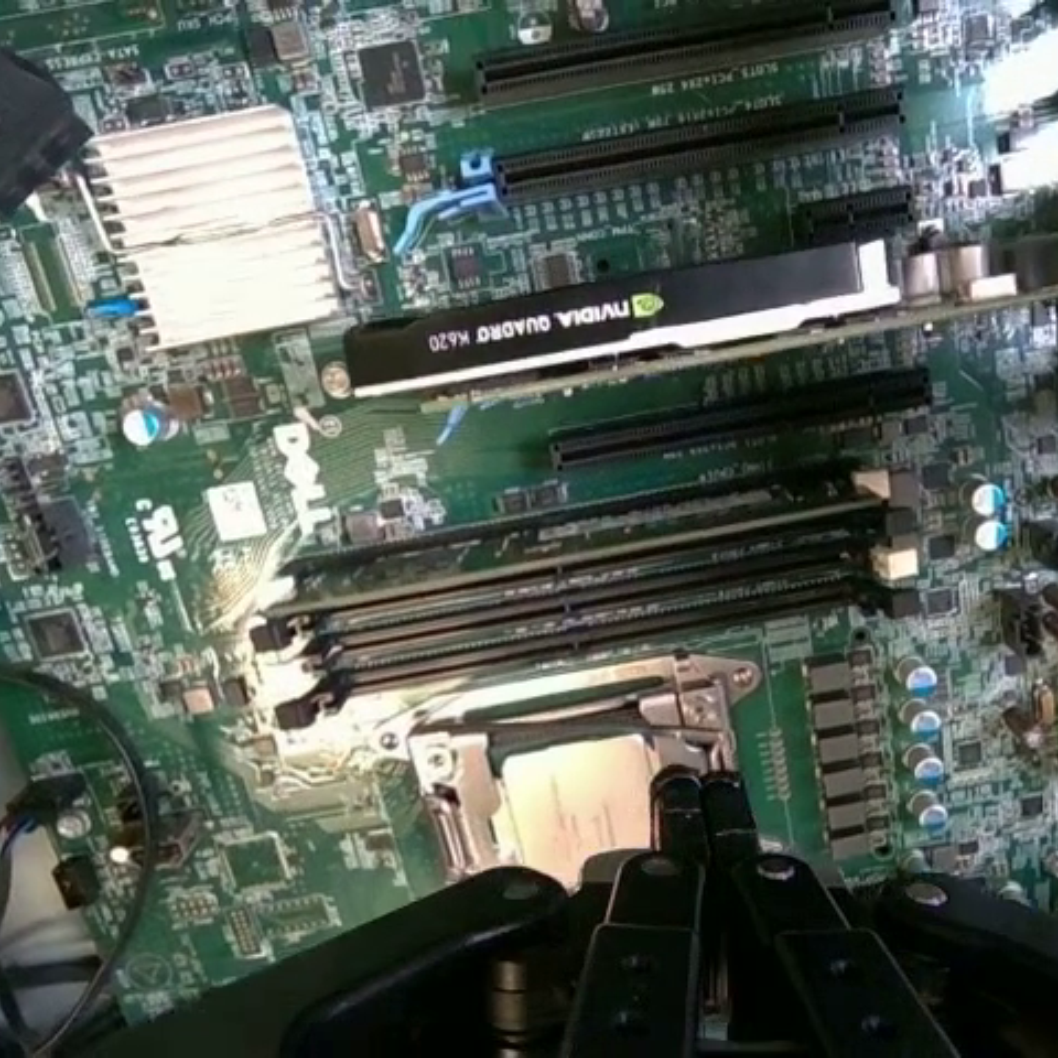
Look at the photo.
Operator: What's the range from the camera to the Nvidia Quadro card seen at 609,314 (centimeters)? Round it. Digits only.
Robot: 13
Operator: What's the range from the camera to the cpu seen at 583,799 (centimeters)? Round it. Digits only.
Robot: 23
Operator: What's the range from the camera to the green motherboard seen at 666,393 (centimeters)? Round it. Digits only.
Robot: 21
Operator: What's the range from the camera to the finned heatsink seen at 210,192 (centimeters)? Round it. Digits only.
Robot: 18
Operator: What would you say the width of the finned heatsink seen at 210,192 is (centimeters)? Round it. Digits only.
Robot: 4
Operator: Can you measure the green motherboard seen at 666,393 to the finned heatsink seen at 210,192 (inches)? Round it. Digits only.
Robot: 4
